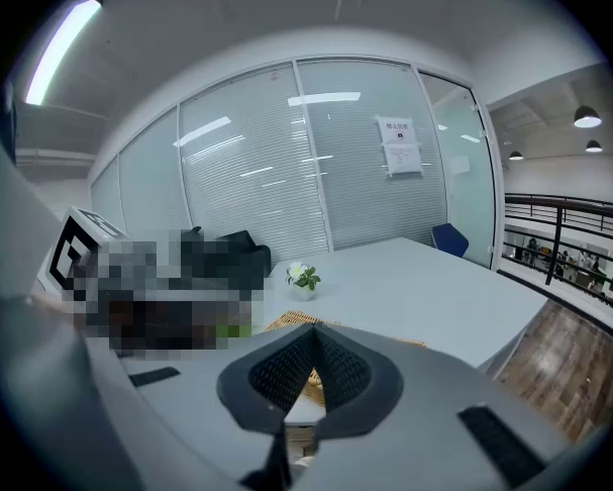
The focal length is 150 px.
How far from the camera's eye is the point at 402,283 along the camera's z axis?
0.509m

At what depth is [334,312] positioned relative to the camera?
1.497ft

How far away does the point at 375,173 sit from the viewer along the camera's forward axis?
100.6 cm

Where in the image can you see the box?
(290, 321)

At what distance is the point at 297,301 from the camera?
0.568m

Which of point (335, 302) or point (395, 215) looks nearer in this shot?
point (335, 302)

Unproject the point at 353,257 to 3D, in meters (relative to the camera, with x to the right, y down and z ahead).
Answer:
(0.287, 0.070, 0.895)

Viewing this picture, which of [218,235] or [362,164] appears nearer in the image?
[362,164]

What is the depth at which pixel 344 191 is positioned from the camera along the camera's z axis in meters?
1.043

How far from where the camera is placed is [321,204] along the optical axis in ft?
3.472

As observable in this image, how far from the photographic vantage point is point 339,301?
50.8 cm

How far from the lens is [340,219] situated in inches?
42.77

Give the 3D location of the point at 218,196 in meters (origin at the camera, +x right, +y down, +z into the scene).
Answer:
(-0.673, -0.375, 1.063)

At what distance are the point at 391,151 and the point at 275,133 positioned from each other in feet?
2.844

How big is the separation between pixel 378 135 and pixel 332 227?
0.793 metres

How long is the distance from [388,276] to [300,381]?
0.616 meters

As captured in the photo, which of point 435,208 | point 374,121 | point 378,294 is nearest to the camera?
point 378,294

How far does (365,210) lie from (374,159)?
396mm
